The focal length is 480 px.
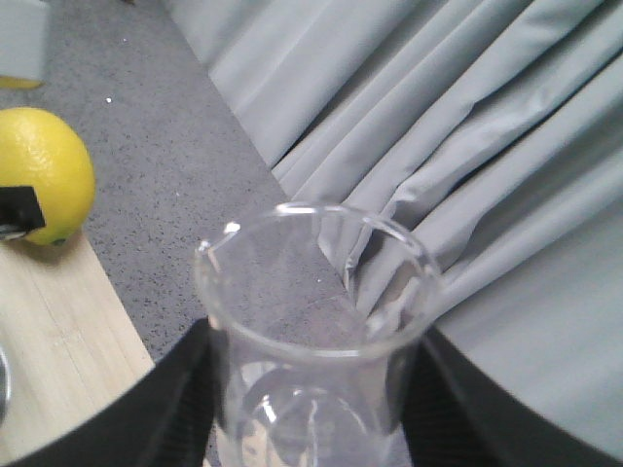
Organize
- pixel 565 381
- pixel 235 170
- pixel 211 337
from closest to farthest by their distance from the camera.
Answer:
pixel 211 337, pixel 565 381, pixel 235 170

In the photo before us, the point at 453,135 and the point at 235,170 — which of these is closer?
the point at 453,135

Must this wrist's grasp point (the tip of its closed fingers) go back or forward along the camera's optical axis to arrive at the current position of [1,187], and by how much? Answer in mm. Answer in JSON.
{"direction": "forward", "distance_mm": 66}

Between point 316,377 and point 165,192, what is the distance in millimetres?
412

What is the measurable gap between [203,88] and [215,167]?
0.568 feet

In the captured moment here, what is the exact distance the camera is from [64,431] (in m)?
0.251

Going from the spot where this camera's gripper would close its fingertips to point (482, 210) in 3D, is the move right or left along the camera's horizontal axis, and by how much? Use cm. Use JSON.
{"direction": "right", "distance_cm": 17.2}

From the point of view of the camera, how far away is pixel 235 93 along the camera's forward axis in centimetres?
70.2

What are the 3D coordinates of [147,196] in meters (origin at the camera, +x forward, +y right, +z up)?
(0.447, -0.156, 0.025)

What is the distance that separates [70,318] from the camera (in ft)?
0.961

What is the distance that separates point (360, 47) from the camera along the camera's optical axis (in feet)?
1.932

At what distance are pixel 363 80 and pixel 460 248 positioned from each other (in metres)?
0.246

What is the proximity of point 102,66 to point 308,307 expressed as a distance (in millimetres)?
507

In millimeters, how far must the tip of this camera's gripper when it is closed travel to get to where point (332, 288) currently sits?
18

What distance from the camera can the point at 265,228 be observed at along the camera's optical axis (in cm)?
11.1

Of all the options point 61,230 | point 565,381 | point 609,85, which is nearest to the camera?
point 61,230

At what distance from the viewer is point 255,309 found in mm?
120

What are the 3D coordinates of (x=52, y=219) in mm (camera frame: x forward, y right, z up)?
(283, -155, 2)

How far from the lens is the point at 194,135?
578 millimetres

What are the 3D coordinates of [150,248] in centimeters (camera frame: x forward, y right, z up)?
(40.5, -13.9, -2.2)

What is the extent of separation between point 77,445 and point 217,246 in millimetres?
47

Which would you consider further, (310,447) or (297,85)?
(297,85)

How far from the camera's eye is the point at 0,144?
0.883ft

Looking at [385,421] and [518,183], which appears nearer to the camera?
[385,421]

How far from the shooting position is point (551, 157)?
1.534ft

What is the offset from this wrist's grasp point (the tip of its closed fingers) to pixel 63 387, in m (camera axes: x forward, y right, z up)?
(0.147, -0.139, -0.059)

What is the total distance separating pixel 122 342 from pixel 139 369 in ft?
0.067
